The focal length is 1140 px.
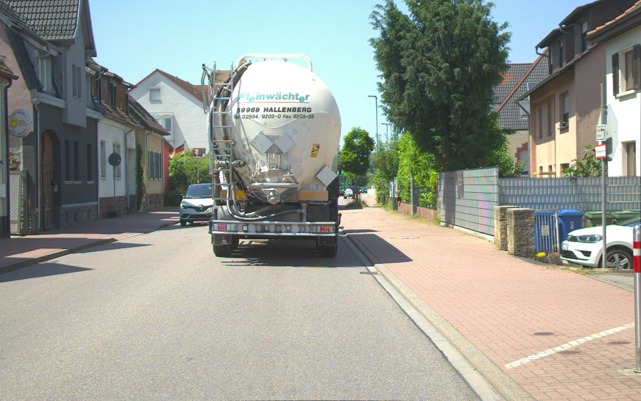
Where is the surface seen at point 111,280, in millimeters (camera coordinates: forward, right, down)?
(18018, -3262, 1316)

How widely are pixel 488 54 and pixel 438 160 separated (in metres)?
6.30

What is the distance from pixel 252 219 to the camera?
20320mm

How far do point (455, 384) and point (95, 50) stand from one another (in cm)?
3825

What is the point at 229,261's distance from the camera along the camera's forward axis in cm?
2159

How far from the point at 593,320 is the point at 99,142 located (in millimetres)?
37345

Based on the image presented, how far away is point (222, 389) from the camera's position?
333 inches

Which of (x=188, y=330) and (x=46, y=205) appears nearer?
(x=188, y=330)

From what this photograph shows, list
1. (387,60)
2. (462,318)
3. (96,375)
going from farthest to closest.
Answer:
(387,60), (462,318), (96,375)

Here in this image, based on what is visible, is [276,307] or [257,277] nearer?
[276,307]

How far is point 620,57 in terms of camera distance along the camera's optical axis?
35997mm

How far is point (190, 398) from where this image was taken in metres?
8.06

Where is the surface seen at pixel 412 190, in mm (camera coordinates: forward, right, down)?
(57549, 4711, -307)

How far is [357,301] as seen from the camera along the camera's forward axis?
577 inches

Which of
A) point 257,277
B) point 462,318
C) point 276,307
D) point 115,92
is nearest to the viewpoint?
point 462,318

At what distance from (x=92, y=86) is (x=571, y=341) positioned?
35851 millimetres

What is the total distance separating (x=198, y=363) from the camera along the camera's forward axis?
31.5 feet

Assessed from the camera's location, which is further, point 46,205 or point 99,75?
point 99,75

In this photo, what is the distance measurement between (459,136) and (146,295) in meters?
20.3

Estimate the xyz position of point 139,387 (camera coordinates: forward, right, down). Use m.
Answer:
(8.48, -1.33, 1.40)

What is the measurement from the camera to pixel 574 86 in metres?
44.6

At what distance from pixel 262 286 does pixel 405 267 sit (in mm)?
4417

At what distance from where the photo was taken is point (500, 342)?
10.7 meters
